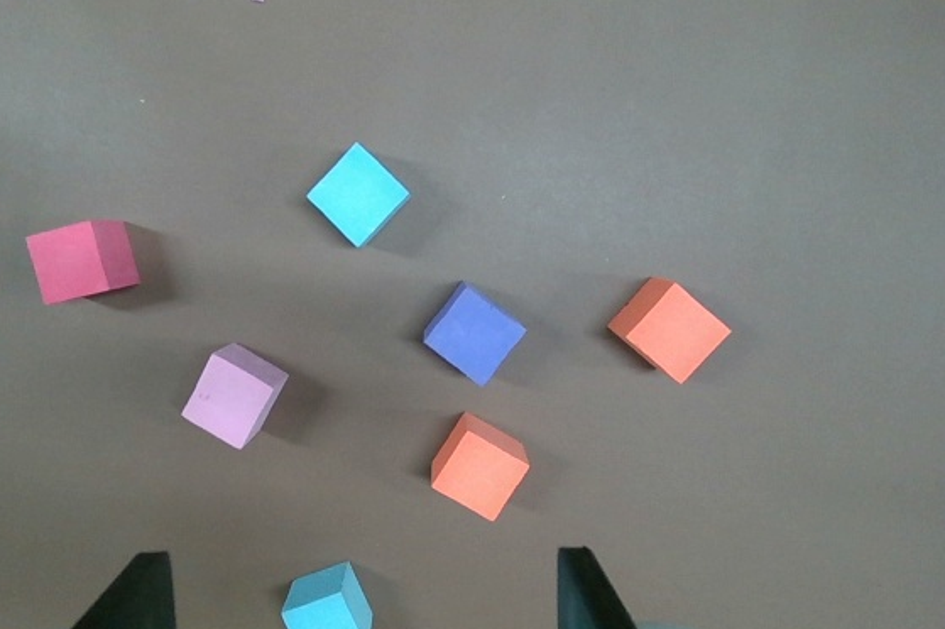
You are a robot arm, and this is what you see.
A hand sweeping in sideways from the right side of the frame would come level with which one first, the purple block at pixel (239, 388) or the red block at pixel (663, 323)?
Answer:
the red block
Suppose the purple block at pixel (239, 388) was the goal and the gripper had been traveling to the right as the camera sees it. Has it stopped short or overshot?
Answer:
overshot
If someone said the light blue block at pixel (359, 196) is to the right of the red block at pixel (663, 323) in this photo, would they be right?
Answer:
no
